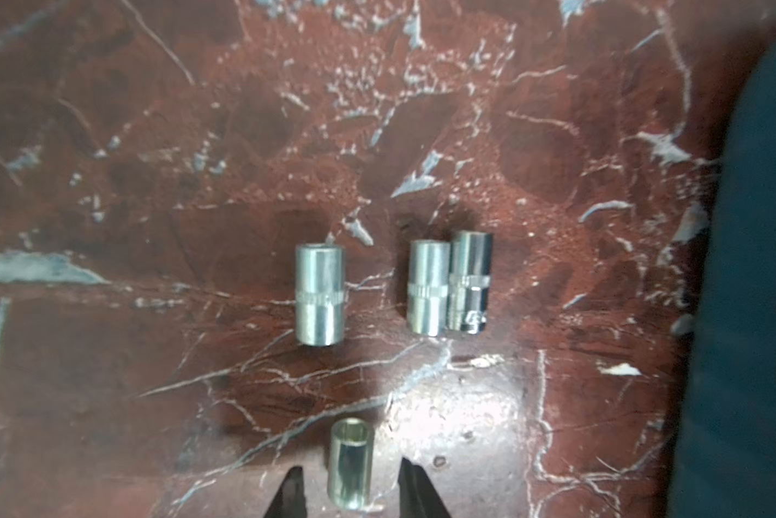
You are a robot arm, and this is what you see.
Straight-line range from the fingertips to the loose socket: 6 millimeters.
